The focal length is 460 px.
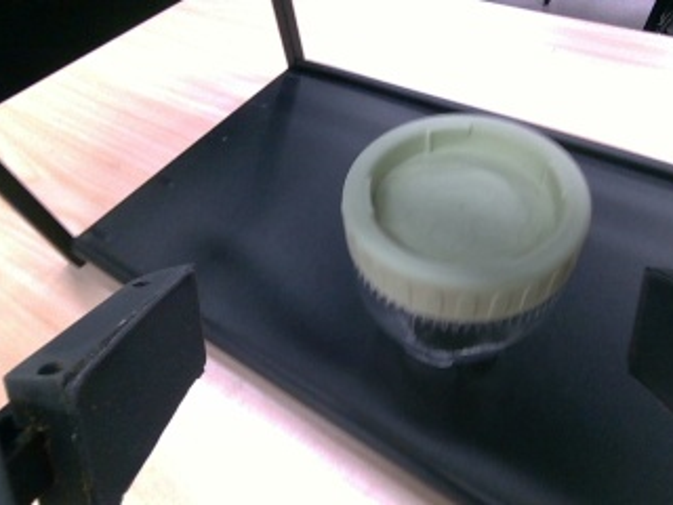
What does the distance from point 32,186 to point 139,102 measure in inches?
3.80

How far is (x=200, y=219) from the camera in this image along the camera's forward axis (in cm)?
25.7

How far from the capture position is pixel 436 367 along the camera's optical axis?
187 millimetres

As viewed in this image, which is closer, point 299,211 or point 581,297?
point 581,297

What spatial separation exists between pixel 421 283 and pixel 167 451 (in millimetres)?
133

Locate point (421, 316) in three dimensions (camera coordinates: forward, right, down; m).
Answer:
(0.150, 0.028, 0.021)

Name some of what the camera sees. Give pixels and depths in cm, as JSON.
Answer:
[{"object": "jar", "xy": [465, 238], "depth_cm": 14.4}]

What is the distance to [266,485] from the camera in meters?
0.178

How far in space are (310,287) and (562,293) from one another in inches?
4.56

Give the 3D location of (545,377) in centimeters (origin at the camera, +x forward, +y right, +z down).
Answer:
(17.7, 8.4, 5.0)

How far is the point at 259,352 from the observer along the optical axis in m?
0.202

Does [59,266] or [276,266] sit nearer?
[276,266]

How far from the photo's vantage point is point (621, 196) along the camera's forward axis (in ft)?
0.736

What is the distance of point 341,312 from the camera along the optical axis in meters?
0.209

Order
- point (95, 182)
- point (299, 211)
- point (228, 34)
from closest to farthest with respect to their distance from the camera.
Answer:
point (299, 211) < point (95, 182) < point (228, 34)

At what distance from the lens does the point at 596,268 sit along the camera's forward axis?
0.664ft

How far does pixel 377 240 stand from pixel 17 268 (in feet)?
0.750

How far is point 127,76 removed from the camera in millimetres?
381
